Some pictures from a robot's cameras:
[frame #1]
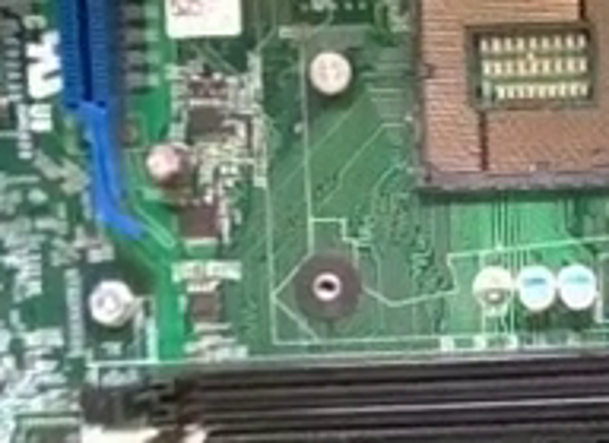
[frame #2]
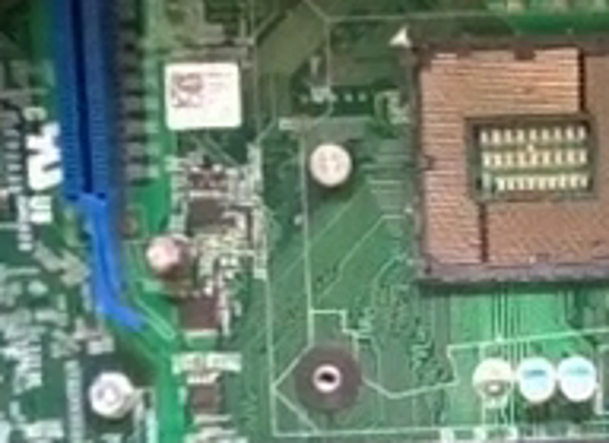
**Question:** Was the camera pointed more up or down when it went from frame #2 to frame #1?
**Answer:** Down

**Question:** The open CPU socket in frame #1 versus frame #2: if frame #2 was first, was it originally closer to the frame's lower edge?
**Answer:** Yes

